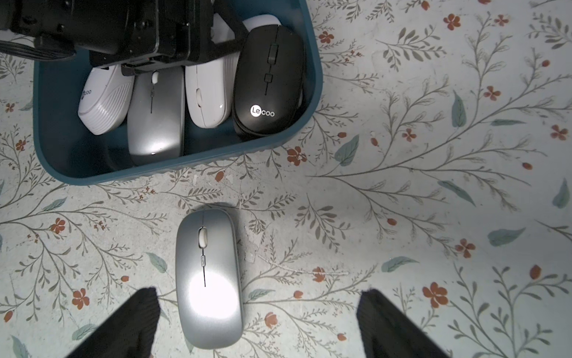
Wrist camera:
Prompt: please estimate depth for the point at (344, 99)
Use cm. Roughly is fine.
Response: 26cm

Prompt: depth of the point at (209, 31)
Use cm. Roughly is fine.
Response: 16cm

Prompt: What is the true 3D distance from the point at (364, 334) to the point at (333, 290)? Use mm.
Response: 142mm

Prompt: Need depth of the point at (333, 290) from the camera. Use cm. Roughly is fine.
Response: 24cm

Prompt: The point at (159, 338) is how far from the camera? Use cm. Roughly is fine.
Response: 23cm

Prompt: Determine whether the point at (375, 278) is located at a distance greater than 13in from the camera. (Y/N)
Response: N

